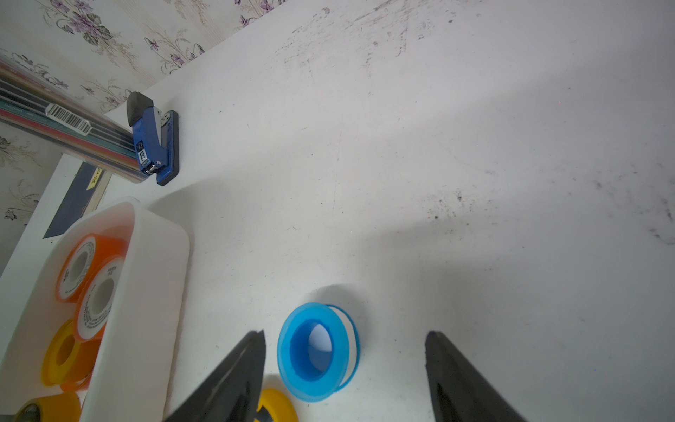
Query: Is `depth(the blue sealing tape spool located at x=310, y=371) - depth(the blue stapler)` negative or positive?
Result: negative
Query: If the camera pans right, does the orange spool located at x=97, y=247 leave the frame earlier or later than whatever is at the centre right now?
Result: earlier
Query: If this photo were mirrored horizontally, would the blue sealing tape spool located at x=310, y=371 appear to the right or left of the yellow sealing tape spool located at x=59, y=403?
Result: left
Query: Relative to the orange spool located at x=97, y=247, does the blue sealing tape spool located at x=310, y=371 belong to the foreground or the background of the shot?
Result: the foreground
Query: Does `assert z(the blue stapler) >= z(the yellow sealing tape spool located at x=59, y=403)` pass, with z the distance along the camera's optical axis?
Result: yes
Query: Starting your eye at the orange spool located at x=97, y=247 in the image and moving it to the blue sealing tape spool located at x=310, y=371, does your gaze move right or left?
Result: right
